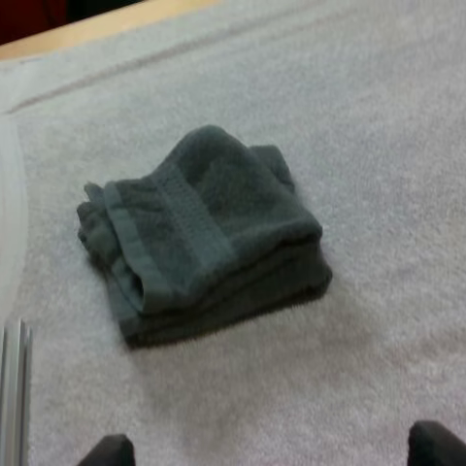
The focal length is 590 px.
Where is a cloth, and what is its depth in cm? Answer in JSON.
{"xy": [398, 107], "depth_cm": 44.6}
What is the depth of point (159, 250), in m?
0.389
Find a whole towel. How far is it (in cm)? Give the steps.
Position in the image: (204, 243)
Edges: (107, 280), (294, 195)
Size in the image = √((294 − 107)² + (280 − 195)²) = 205 px
Actual size ≈ 14.1 cm
Distance from the camera = focal length × actual size / size in the image = 590 × 14.1 / 205 = 40.6 cm
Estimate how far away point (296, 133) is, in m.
0.453
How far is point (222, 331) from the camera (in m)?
0.375
